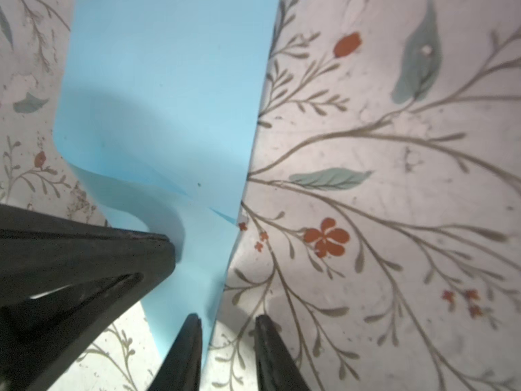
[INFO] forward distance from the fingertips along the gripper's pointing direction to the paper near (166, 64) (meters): 0.056
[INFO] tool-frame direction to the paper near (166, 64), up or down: up
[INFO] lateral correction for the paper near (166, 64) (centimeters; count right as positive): -2.7
